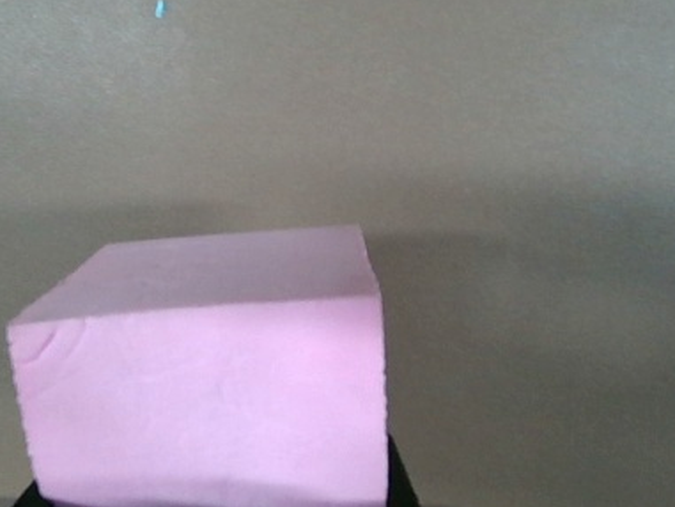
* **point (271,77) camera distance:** 230mm
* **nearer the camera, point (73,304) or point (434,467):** point (73,304)
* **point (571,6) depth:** 228mm
